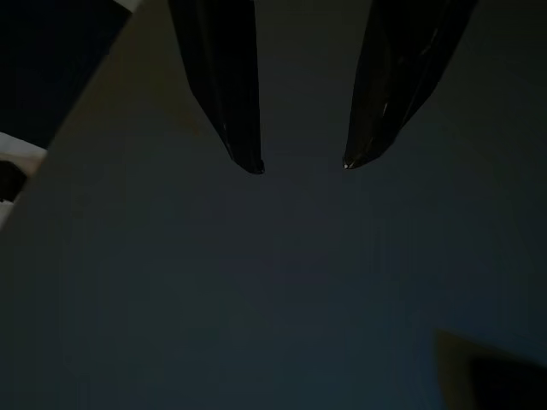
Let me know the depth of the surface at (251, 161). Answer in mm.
Maybe 101 millimeters.
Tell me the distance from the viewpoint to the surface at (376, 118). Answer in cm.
The surface at (376, 118) sits about 8.4 centimeters away.
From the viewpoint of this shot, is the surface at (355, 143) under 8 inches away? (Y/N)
Y.
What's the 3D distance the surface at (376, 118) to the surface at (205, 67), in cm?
Straight line: 4.2 centimeters.
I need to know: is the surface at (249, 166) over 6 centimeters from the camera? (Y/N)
Y.
